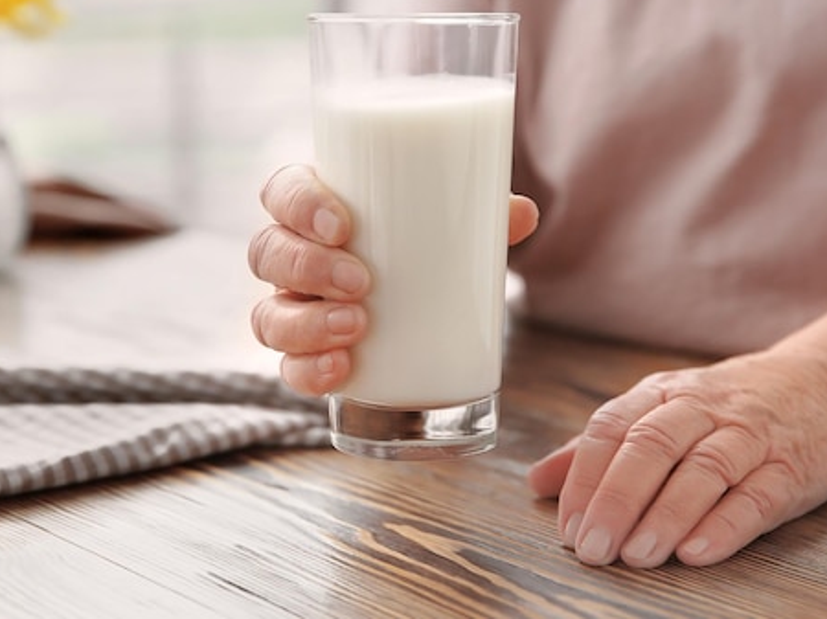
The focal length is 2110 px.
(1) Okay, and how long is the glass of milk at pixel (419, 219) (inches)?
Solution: 5.9
